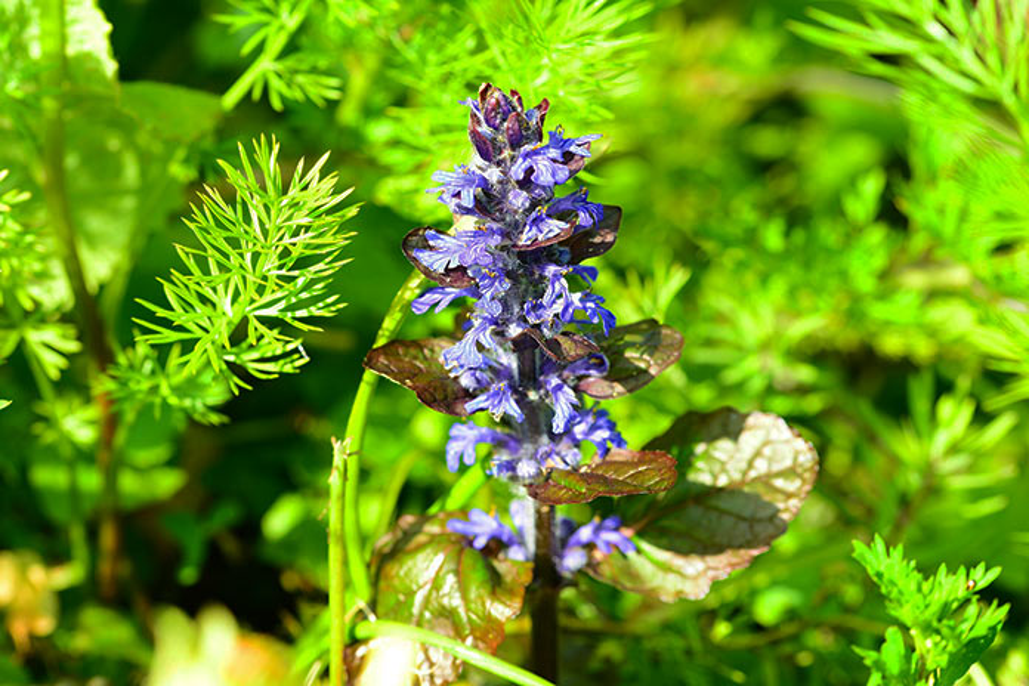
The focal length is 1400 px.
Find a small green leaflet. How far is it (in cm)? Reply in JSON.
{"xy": [711, 503], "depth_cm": 25.1}
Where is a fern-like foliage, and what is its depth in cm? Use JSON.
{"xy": [244, 286], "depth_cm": 25.4}
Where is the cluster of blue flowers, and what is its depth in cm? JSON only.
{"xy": [521, 315], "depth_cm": 22.6}
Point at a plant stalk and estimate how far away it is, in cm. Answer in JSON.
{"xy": [543, 534], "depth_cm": 24.4}
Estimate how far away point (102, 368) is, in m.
0.295
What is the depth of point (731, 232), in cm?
35.3
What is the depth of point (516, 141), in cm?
22.0
